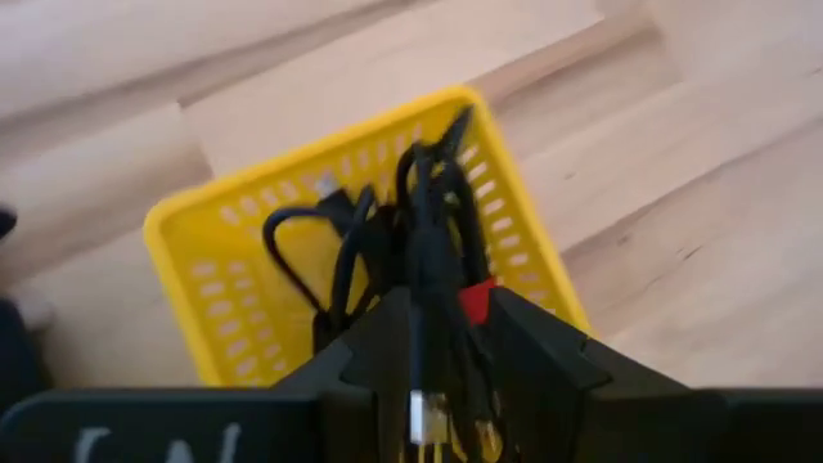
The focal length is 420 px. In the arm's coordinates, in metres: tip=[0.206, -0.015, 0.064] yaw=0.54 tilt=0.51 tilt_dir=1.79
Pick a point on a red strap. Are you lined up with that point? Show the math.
Red strap: pixel (476, 293)
Spot straight below the gripper: (440, 305)
Offset right in the picture ≈ 0.013 m
Offset up in the picture ≈ 0.003 m
Picture right, in the arm's axes = (cos(yaw), sin(yaw)) = (cos(0.54), sin(0.54)) = (0.858, 0.514)
Picture up, in the arm's axes = (-sin(yaw), cos(yaw)) = (-0.514, 0.858)
Move = offset right × picture right + offset up × picture up = 0.013 × (0.858, 0.514) + 0.003 × (-0.514, 0.858) = (0.010, 0.009) m
New position = tip + move = (0.206, -0.015) + (0.010, 0.009) = (0.216, -0.006) m
Length of the move = √(0.010² + 0.009²) = 0.013 m
Lined up (within 0.02 m)? 0.013 < 0.02, so yes
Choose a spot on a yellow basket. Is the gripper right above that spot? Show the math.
Yellow basket: pixel (244, 314)
Spot straight below the gripper: (440, 305)
Offset right in the picture ≈ -0.063 m
Offset up in the picture ≈ -0.004 m
Picture right, in the arm's axes = (cos(yaw), sin(yaw)) = (cos(0.54), sin(0.54)) = (0.858, 0.514)
Picture up, in the arm's axes = (-sin(yaw), cos(yaw)) = (-0.514, 0.858)
Move = offset right × picture right + offset up × picture up = -0.063 × (0.858, 0.514) + (-0.004) × (-0.514, 0.858) = (-0.052, -0.036) m
New position = tip + move = (0.206, -0.015) + (-0.052, -0.036) = (0.154, -0.051) m
Length of the move = √((-0.052)² + (-0.036)²) = 0.063 m
Lined up (within 0.02 m)? 0.063 ≥ 0.02, so no
